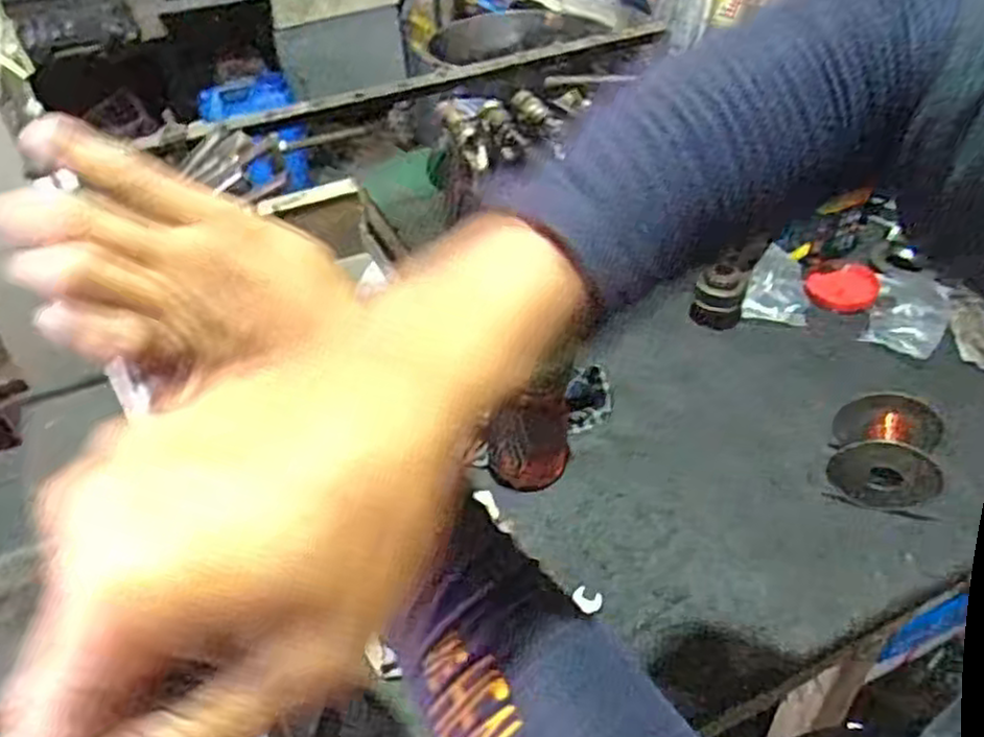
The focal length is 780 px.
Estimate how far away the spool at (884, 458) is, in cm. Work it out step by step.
Endpoints: (825, 473), (943, 474)
Physical span: about 11.7 cm
Apparent span = sqrt((943 - 825)^2 + (474 - 473)^2) = 118 px
Distance from the camera = focal length * physical span / apparent span = 780 * 11.7 / 118 = 77.3 cm
